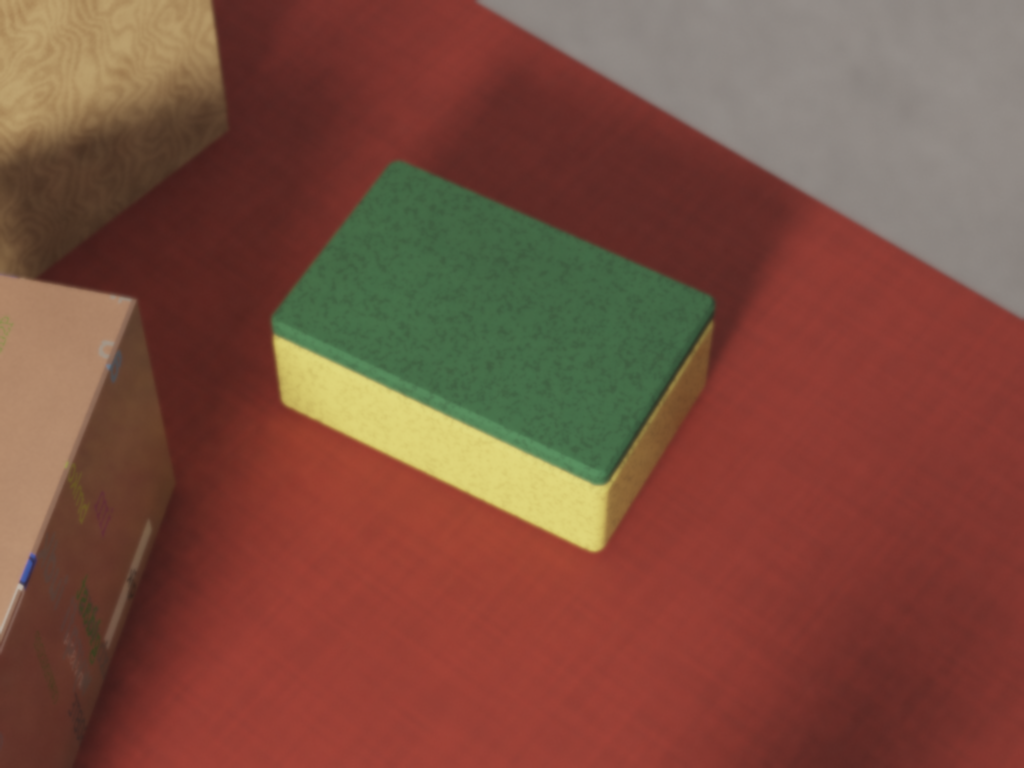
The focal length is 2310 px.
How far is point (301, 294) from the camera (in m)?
0.533
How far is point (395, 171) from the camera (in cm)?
55.4
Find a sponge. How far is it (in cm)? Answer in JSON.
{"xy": [494, 352], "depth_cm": 52.4}
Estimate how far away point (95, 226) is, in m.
0.586
